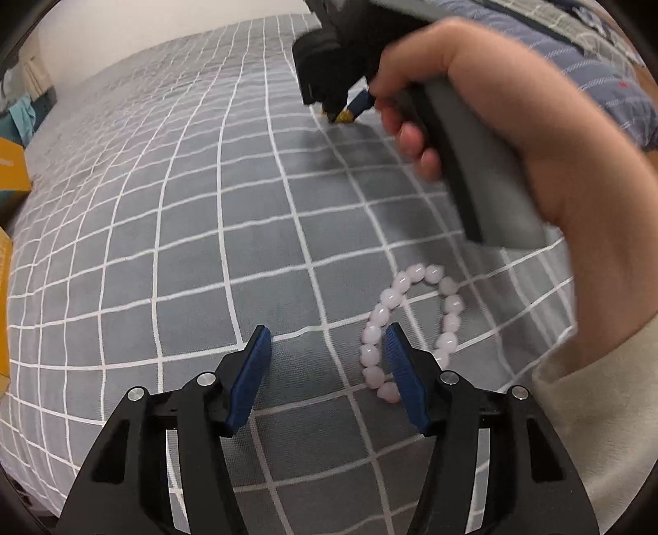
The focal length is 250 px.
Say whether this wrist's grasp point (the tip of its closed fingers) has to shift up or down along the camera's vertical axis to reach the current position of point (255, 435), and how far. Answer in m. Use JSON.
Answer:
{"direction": "down", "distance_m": 0.042}

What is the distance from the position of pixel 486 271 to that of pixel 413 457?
125 mm

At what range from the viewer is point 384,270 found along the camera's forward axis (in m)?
0.146

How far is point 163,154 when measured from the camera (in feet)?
0.640

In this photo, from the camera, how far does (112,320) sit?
116 mm

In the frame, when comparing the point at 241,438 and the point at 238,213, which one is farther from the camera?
the point at 238,213

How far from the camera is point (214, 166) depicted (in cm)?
18.2

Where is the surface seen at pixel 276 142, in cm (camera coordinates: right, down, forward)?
(-4.5, -11.3, 20.1)

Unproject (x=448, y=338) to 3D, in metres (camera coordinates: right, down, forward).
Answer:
(0.066, 0.037, 0.122)

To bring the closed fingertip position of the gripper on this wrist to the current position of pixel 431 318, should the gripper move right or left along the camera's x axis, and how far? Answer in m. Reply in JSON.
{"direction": "right", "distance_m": 0.060}

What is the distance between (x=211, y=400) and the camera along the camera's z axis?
0.222 feet

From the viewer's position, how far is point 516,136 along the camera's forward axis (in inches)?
2.38

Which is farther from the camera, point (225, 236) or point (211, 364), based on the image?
point (225, 236)

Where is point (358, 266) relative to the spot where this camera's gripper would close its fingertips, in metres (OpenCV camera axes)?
(0.019, -0.037, 0.016)

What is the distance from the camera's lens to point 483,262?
15.2cm

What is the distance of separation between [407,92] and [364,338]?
12.8 centimetres

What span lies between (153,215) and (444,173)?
0.633ft

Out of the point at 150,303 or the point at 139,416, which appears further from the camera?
the point at 150,303

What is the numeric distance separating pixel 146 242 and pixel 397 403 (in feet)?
0.606

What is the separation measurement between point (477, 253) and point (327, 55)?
15.8cm

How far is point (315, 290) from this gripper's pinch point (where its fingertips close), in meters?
0.025

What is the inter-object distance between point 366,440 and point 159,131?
363 mm

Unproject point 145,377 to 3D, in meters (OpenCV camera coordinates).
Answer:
(-0.100, 0.059, 0.104)

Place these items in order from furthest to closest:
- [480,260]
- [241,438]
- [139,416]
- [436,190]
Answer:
[436,190]
[480,260]
[241,438]
[139,416]

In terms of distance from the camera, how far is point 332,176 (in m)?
0.180

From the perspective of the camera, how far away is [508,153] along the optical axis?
0.068 metres

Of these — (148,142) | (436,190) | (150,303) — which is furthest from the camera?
(148,142)
